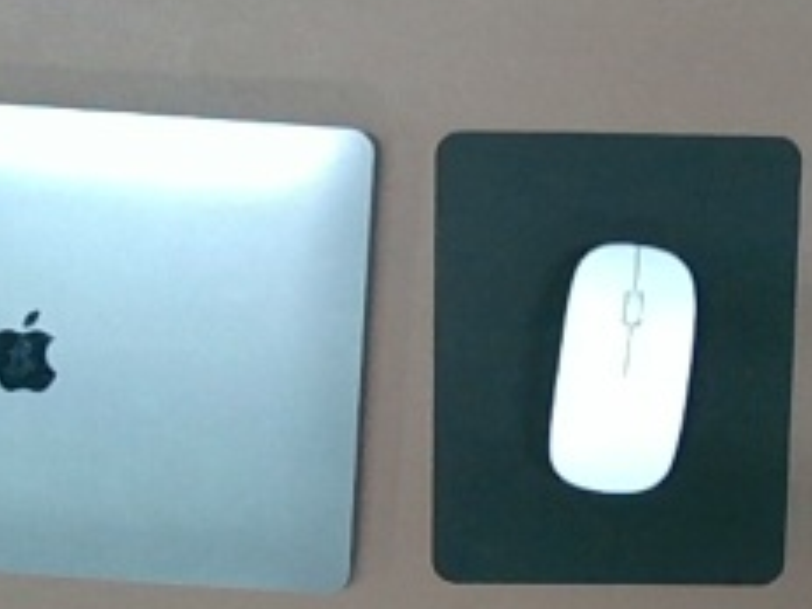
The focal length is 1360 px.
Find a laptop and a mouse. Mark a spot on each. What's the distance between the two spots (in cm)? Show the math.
Laptop: pixel (33, 341), depth ~ 60.1 cm
Mouse: pixel (631, 306), depth ~ 59.4 cm
Offset across the image ~ 26.5 cm
Depth offset = 60.1 - 59.4 = 0.7 cm
Distance = sqrt(offset across the image**2 + depth offset**2) = sqrt(26.5**2 + 0.7**2) = 26.5 cm
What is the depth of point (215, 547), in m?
0.618
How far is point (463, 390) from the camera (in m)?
0.619
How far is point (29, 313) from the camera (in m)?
0.600
